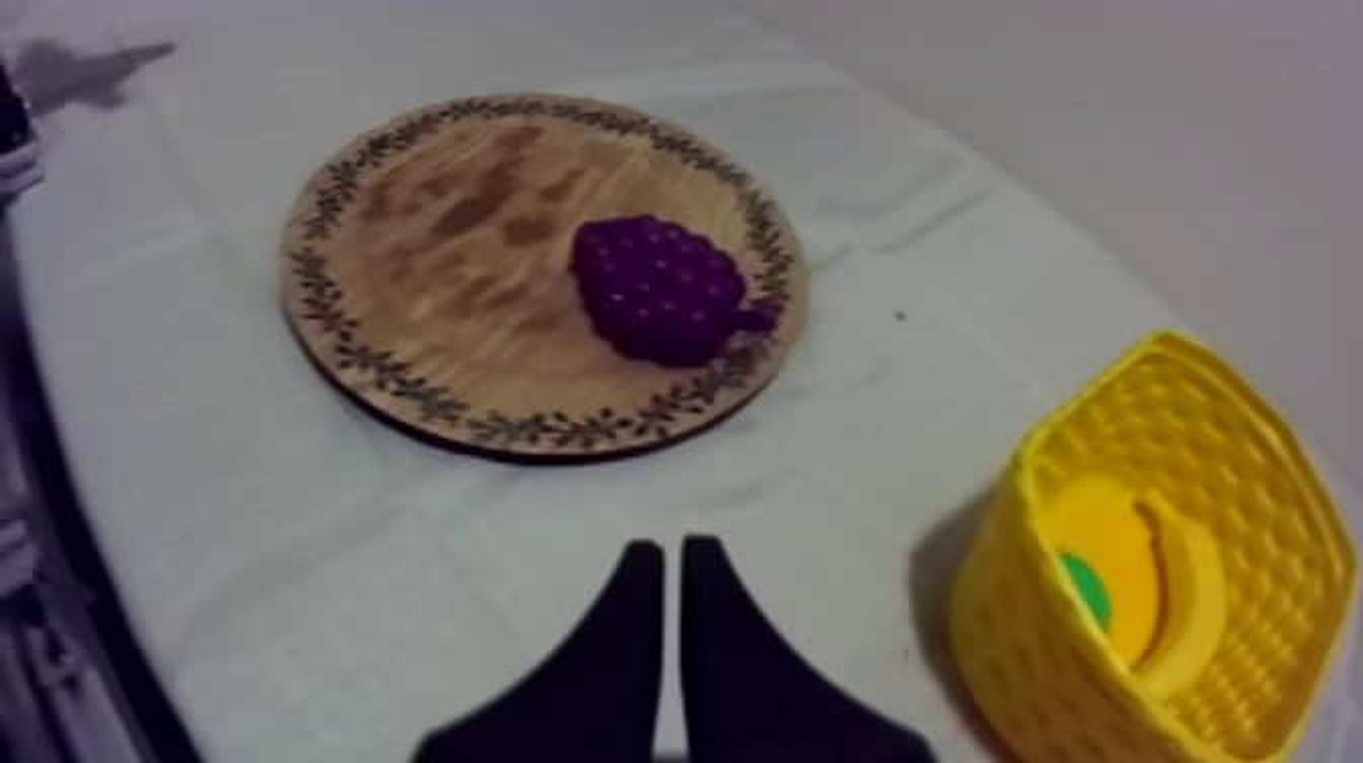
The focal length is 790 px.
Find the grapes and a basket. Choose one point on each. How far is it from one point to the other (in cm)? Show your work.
Grapes: pixel (660, 289), depth ≈ 38.0 cm
Basket: pixel (1017, 611), depth ≈ 27.3 cm
Gap in the image plane ≈ 19.2 cm
Depth gap = 38.0 - 27.3 = 10.7 cm
Total distance = √(gap in the image plane² + depth gap²) = √(19.2² + 10.7²) = 22.0 cm
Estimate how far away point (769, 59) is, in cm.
64.6
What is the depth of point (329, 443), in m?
0.33
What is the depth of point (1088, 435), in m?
0.38
